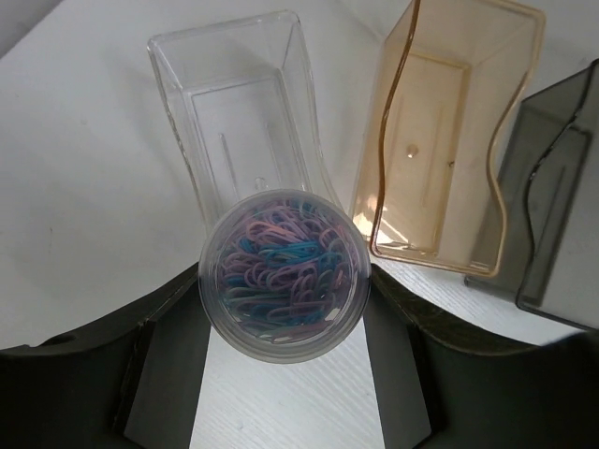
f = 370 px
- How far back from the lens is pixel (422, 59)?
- 26.7 cm
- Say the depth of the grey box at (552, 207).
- 28.6 cm
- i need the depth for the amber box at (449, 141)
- 27.2 cm
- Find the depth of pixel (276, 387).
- 26.1 cm
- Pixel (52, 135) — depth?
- 23.5 cm
